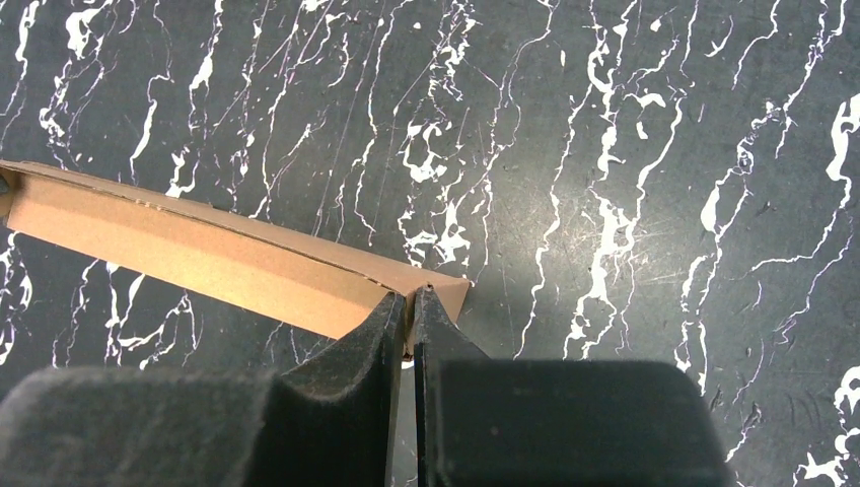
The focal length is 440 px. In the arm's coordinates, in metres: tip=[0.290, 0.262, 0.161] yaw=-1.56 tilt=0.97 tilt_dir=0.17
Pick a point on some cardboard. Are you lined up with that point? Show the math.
Cardboard: pixel (314, 283)
Spot straight below the gripper: (464, 291)
Gap right in the picture ≈ -0.039 m
Gap up in the picture ≈ 0.005 m
Picture right, in the arm's axes = (cos(yaw), sin(yaw)) = (cos(-1.56), sin(-1.56)) = (0.011, -1.000)
Picture up, in the arm's axes = (-sin(yaw), cos(yaw)) = (1.000, 0.011)
Move = gap right × picture right + gap up × picture up = -0.039 × (0.011, -1.000) + 0.005 × (1.000, 0.011) = (0.005, 0.039) m
Target = tip + move = (0.290, 0.262) + (0.005, 0.039) = (0.295, 0.301) m
Length of the move = √(0.005² + 0.039²) = 0.039 m
Lined up (within 0.02 m)? 0.039 ≥ 0.02, so no
